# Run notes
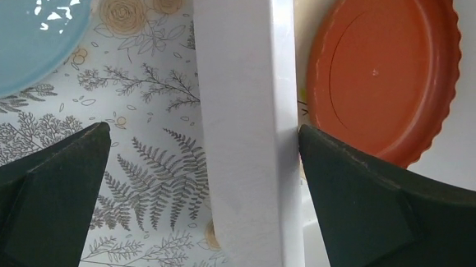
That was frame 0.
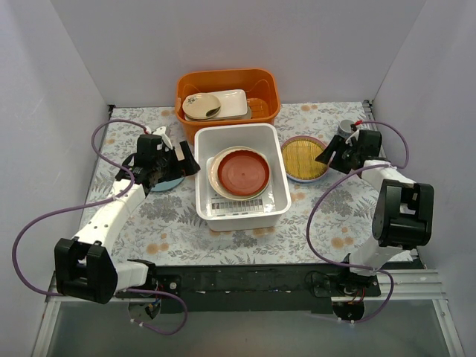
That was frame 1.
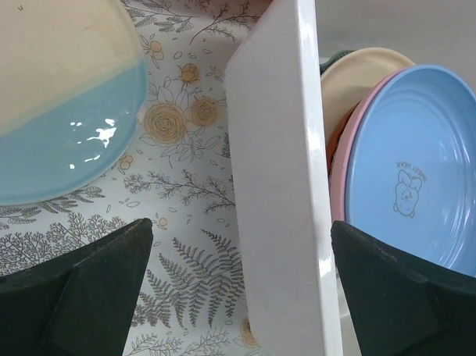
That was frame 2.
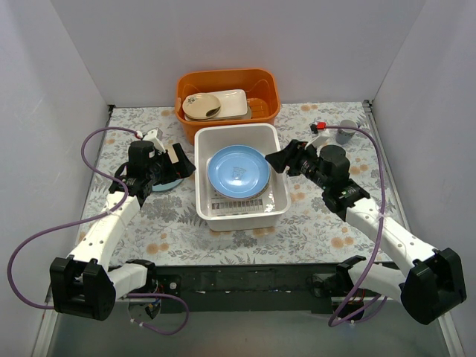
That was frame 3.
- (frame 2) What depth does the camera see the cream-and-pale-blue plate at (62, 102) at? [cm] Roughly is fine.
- Approx. 25 centimetres
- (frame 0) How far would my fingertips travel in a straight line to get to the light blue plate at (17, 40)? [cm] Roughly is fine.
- Approx. 18 centimetres
